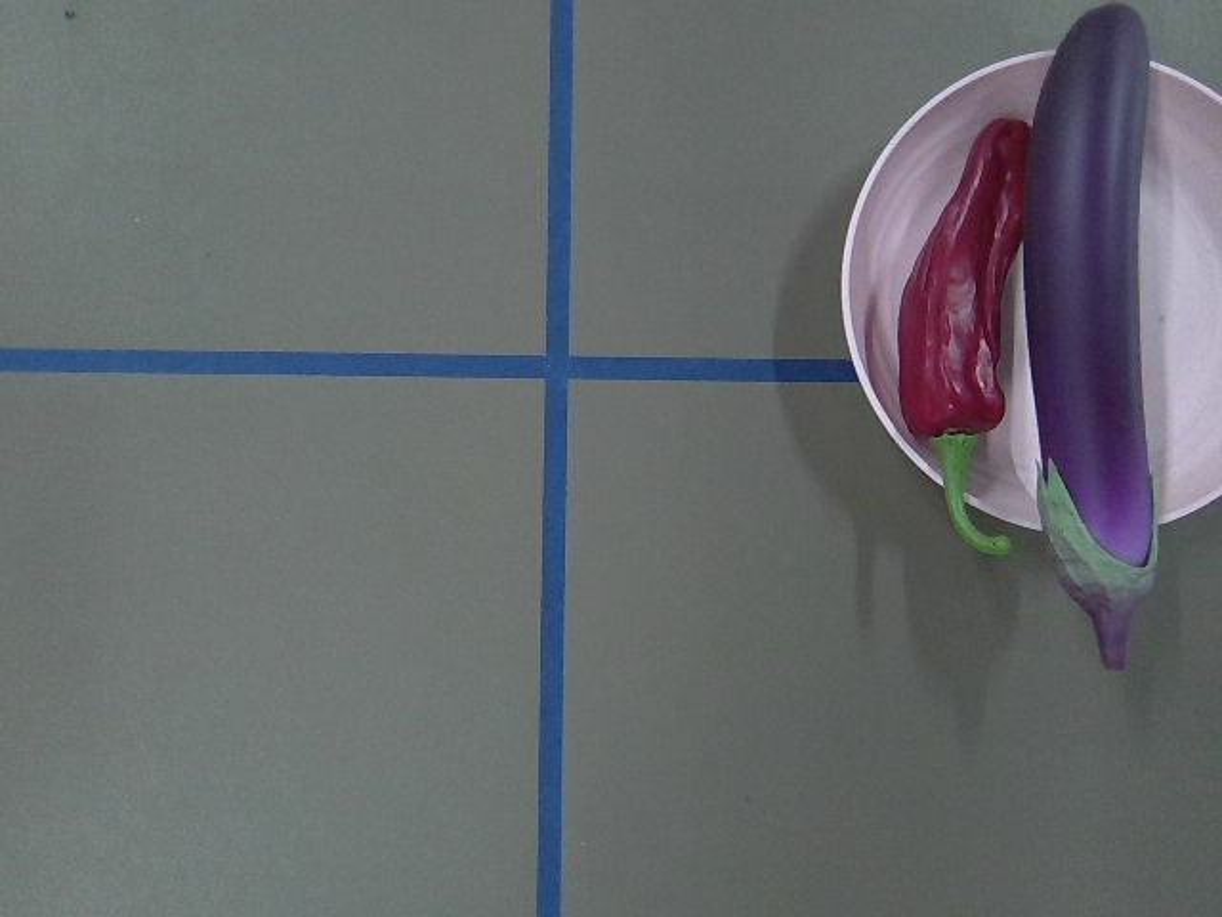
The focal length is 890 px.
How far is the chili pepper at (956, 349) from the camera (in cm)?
36.9
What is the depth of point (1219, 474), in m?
0.364
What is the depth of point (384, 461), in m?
0.383
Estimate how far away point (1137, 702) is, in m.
0.382
